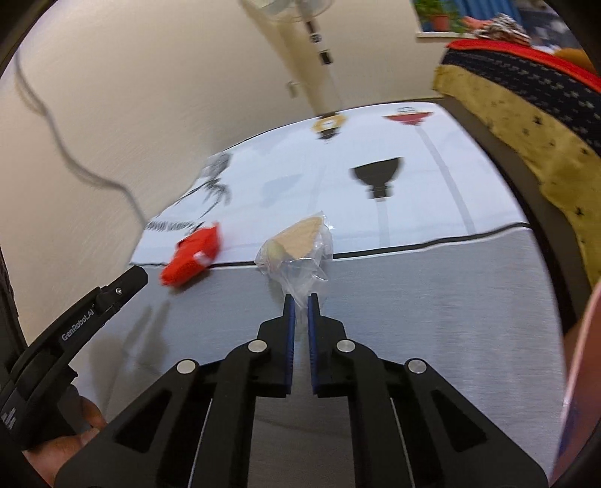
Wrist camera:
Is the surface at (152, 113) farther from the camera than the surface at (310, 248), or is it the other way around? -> The surface at (152, 113)
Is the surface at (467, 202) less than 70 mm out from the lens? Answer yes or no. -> No
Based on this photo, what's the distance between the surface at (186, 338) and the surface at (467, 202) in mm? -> Approximately 258 mm
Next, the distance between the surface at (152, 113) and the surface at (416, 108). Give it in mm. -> Approximately 474 mm
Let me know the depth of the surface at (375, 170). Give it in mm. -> Approximately 223 mm
